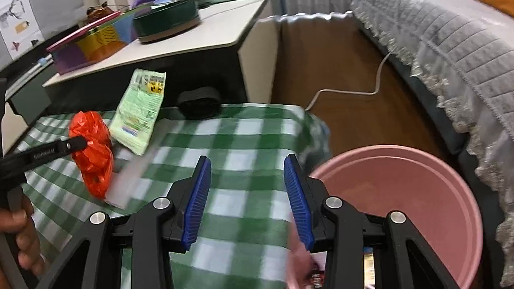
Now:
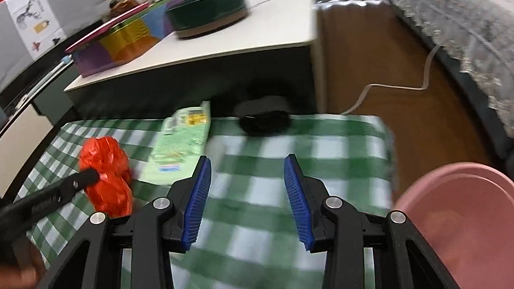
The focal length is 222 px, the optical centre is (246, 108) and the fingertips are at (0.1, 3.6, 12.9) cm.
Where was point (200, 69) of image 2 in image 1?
[156, 67]
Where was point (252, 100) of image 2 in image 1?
[190, 91]
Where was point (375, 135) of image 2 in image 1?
[291, 119]
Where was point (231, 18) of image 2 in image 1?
[184, 26]
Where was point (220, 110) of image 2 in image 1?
[168, 101]
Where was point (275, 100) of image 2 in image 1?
[208, 91]
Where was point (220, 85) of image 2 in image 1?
[170, 80]
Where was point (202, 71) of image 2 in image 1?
[157, 69]
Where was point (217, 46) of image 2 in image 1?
[169, 48]
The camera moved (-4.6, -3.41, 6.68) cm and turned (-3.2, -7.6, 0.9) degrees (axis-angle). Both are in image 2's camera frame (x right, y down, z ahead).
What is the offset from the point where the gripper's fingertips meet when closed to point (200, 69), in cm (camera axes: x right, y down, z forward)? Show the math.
In image 1: (156, 67)
Lens distortion: too large to triangulate
Depth by eye: about 27.2 cm
Right of the camera: about -5.8 cm
Down from the camera: about -5.0 cm
From the fingertips = (right, down, depth) - fingertips = (-5.8, -5.0, 27.2) - (0.1, 3.6, 12.9) = (-5.9, -8.6, 14.3) cm
Between the fingers? no
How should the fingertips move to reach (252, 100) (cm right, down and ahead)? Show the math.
In image 1: (190, 91)
Lens distortion: small
Without the rotation = (190, 91) rotated by (3.2, 7.6, -0.9) degrees = (220, 80)
Shift in x = 220 - 252 = -32 px
Pixels from centre = 220 - 246 = -26 px
Depth = (focal length * move right - pixels from centre * move ahead) / shift = (222 * (-4.6) - (-26) * 6.68) / (-32) = (-1021.2 - (-173.68)) / (-32) = -847.52 / (-32) = 26.5 cm
Right of the camera = (x - centre x) * depth / focal length = (252 - 246) * 26.5 / 222 = 0.7 cm
Down from the camera = (y - centre y) * depth / focal length = (100 - 108) * 26.5 / 222 = -1.0 cm
From the fingertips = (right, down, depth) - fingertips = (0.7, -1.0, 26.5) - (0.1, 3.6, 12.9) = (0.6, -4.6, 13.6) cm
Between the fingers? no
